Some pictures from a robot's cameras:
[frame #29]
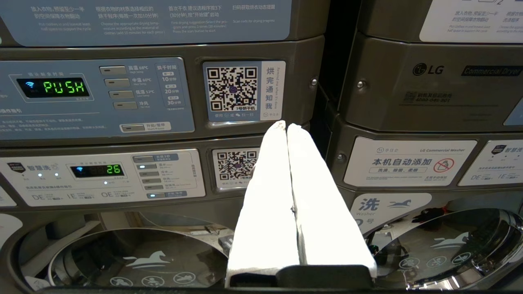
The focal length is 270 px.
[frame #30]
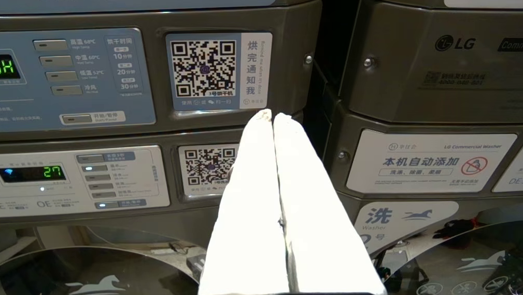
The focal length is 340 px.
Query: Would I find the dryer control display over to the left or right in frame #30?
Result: left
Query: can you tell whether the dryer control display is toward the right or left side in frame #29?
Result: left
